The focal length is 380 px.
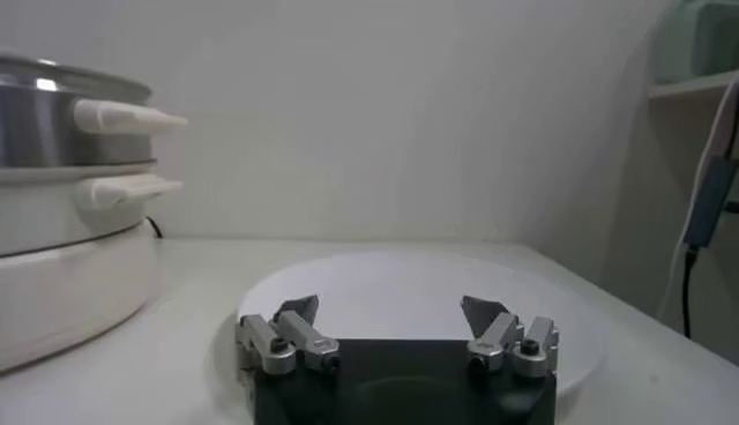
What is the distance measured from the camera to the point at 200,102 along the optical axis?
635mm

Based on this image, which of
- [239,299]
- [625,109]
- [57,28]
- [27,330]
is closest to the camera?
[27,330]

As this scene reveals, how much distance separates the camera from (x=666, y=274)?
29.68 inches

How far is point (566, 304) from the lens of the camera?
14.38 inches

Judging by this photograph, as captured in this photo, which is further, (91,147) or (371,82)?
(371,82)

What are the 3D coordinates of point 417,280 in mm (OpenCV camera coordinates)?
(53, 81, 464)

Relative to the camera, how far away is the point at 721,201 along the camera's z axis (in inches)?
19.81

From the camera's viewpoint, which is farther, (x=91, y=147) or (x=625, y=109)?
(x=625, y=109)

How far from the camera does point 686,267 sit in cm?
55.4

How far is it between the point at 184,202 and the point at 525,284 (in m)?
0.567

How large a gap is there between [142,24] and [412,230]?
0.568m

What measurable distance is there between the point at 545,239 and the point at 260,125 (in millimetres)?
564

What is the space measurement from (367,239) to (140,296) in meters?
0.393

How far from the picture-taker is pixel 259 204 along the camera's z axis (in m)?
0.672

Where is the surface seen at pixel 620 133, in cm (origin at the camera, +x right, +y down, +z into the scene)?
(45.6, -14.9, 69.3)

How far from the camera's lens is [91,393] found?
25.9 cm

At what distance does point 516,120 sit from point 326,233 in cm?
39.8

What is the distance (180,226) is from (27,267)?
41.6cm

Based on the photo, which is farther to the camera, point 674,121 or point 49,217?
point 674,121

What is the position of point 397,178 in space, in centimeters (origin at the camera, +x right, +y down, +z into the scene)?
(4.3, -6.4, 67.8)

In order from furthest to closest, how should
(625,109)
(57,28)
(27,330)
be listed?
(625,109) > (57,28) > (27,330)

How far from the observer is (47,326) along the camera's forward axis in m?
0.279

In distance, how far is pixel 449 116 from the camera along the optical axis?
2.178 feet
